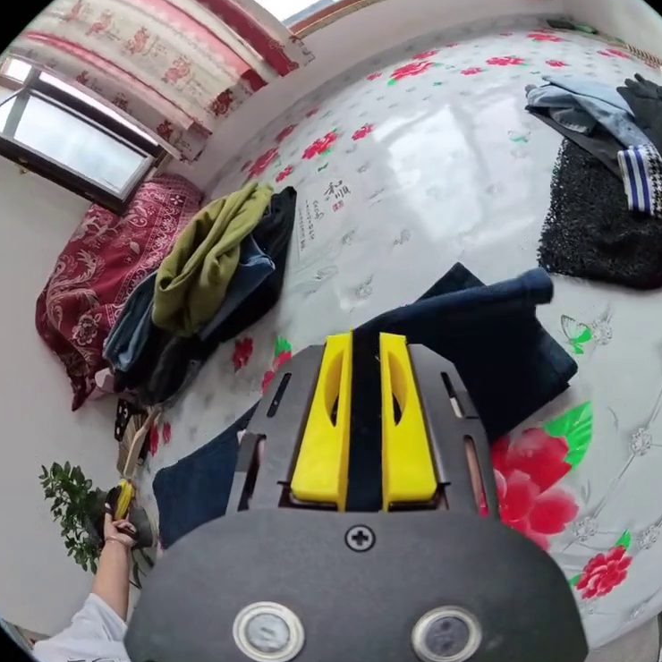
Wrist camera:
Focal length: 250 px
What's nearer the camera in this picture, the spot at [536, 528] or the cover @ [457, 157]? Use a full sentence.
When the spot at [536, 528] and the cover @ [457, 157] are compared by distance to the camera, the closer is the spot at [536, 528].

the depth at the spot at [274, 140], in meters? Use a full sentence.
The depth of the spot at [274, 140] is 1.038 m.

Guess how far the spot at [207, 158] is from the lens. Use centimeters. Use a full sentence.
The z-distance from the camera to the spot at [207, 158] is 121.7 cm.

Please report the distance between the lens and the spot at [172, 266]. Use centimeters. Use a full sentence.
The distance from the camera to the spot at [172, 266] is 39.7 cm.

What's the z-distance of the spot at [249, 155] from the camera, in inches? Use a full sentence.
Looking through the camera, the spot at [249, 155] is about 46.2 in away.

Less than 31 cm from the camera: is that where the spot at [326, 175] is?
No.

